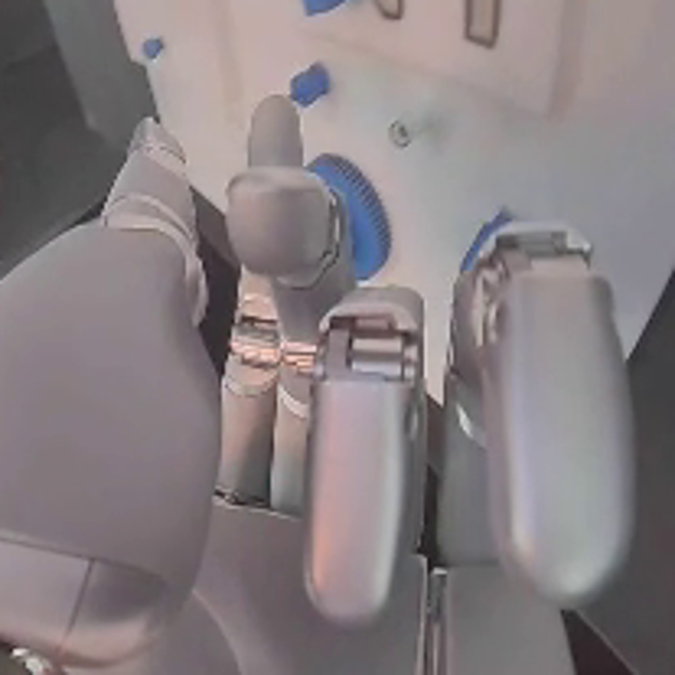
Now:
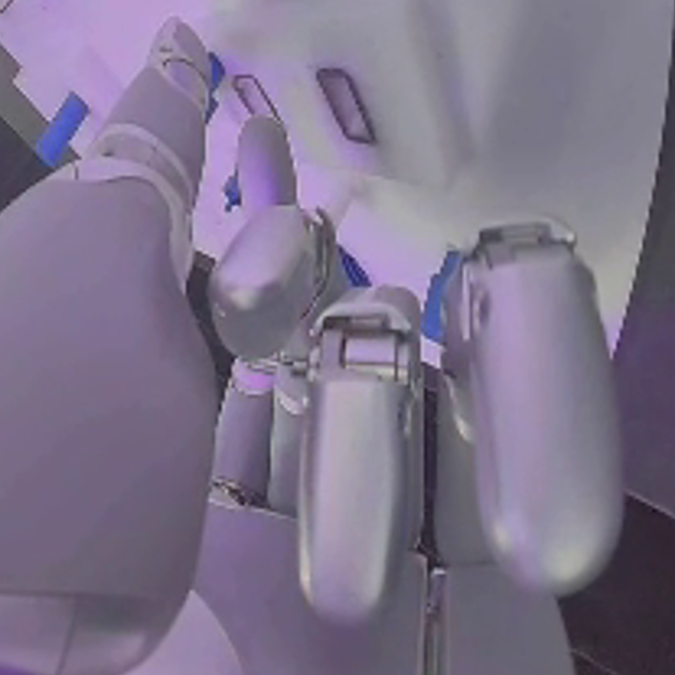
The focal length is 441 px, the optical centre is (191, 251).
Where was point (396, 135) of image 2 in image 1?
[515, 47]
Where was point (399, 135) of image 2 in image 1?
[518, 48]
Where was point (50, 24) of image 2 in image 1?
out of view
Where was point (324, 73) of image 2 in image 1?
out of view
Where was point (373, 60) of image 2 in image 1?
out of view
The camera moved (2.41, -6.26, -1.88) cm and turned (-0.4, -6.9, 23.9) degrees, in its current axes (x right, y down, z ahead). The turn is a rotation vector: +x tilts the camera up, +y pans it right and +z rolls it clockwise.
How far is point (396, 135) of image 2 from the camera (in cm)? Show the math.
Match in image 1: (515, 47)
Lens distortion: too large to triangulate
Depth: about 11.2 cm
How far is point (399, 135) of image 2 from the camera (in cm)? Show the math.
Match in image 1: (518, 48)
Lens distortion: too large to triangulate
Depth: about 11.1 cm
